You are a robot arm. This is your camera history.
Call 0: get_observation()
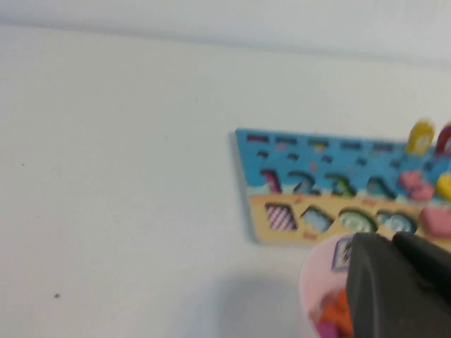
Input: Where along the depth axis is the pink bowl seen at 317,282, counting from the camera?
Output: The distance from the camera to the pink bowl seen at 317,282 comes out to 10.7in.
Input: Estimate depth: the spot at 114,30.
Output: The depth at the spot at 114,30 is 26.8in.
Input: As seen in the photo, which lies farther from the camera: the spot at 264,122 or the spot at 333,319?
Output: Between the spot at 333,319 and the spot at 264,122, the one that lies farther from the camera is the spot at 264,122.
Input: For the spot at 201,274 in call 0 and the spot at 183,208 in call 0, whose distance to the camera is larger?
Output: Out of the spot at 201,274 in call 0 and the spot at 183,208 in call 0, the one further from the camera is the spot at 183,208 in call 0.
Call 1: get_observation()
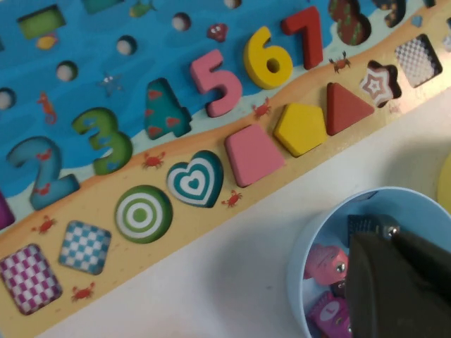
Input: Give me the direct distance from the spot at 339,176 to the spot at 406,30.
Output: Going straight from the spot at 339,176 to the spot at 406,30 covers 4.9in.
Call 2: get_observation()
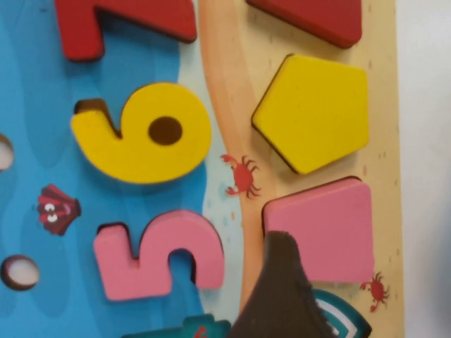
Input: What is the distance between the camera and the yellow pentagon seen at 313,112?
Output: From the viewpoint of this photo, the yellow pentagon seen at 313,112 is 5.0in away.
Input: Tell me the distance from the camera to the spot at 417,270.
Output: Relative to the camera, the spot at 417,270 sits at a depth of 6.0in.
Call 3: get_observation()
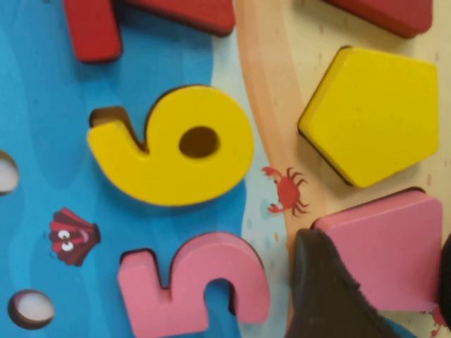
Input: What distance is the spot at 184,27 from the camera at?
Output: From the viewpoint of this photo, the spot at 184,27 is 4.1in away.
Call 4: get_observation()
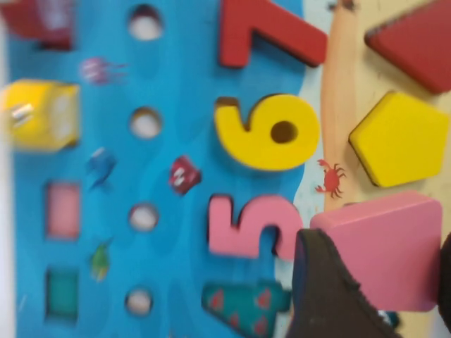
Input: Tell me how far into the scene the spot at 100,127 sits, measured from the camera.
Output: In camera coordinates, the spot at 100,127 has a depth of 6.5in.
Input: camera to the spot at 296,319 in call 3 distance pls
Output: The estimated depth of the spot at 296,319 in call 3 from the camera is 2.7in.
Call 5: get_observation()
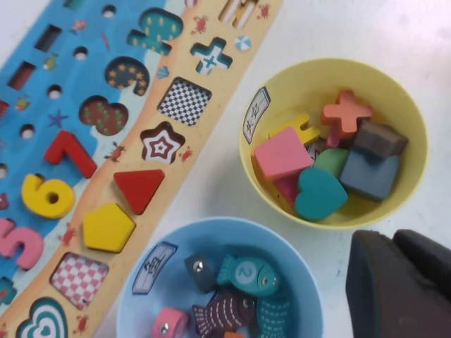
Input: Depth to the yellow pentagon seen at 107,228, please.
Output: From the lens, the yellow pentagon seen at 107,228 is about 11.8in away.
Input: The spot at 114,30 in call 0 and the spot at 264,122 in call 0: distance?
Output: Between the spot at 114,30 in call 0 and the spot at 264,122 in call 0, the distance is 12.9in.
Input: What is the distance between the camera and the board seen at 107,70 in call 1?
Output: Seen from the camera, the board seen at 107,70 in call 1 lies at a depth of 10.3in.
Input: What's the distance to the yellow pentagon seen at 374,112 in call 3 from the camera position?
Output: The distance between the lens and the yellow pentagon seen at 374,112 in call 3 is 4.2in.
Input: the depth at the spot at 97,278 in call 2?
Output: Looking through the camera, the spot at 97,278 in call 2 is about 5.5in away.
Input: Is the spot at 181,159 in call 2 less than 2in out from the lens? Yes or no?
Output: No
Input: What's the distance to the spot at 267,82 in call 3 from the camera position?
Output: Seen from the camera, the spot at 267,82 in call 3 lies at a depth of 4.3in.
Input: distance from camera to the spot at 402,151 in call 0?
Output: The range from the camera to the spot at 402,151 in call 0 is 19.2in.
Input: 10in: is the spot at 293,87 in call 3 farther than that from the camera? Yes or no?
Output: No
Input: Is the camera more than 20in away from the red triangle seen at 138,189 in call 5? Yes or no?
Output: No
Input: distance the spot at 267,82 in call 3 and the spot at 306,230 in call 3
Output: Between the spot at 267,82 in call 3 and the spot at 306,230 in call 3, the distance is 1.6in.
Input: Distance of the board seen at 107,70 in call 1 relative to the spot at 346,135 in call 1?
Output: The direct distance between the spot at 346,135 in call 1 and the board seen at 107,70 in call 1 works out to 6.5in.
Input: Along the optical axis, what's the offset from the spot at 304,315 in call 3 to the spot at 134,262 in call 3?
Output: The distance from the camera to the spot at 134,262 in call 3 exceeds that to the spot at 304,315 in call 3 by 1.6in.
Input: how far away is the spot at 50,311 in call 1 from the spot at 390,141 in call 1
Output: A string stretched from the spot at 390,141 in call 1 to the spot at 50,311 in call 1 would measure 9.7in.
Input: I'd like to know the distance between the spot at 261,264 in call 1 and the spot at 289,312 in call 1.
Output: A straight line from the spot at 261,264 in call 1 to the spot at 289,312 in call 1 would be 1.4in long.
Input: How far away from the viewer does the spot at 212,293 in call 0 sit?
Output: The range from the camera to the spot at 212,293 in call 0 is 11.1in.
